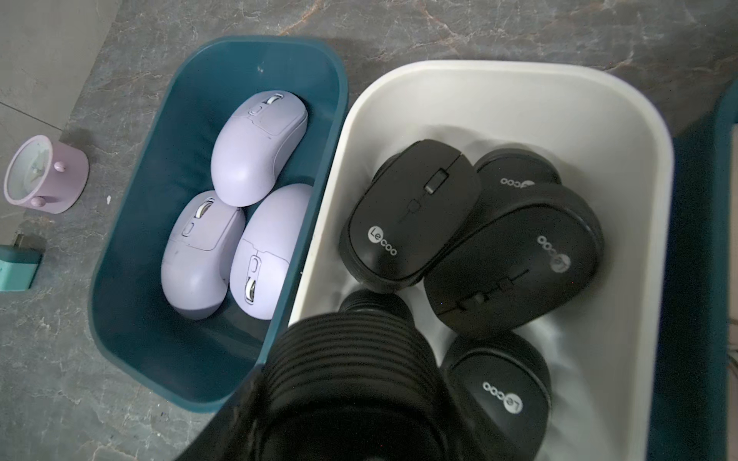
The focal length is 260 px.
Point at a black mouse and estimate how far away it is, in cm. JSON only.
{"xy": [416, 204], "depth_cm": 14.8}
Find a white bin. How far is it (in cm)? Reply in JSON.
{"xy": [570, 112], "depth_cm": 14.5}
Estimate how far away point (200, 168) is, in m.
0.251
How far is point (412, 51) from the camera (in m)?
0.236
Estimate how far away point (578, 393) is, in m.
0.131
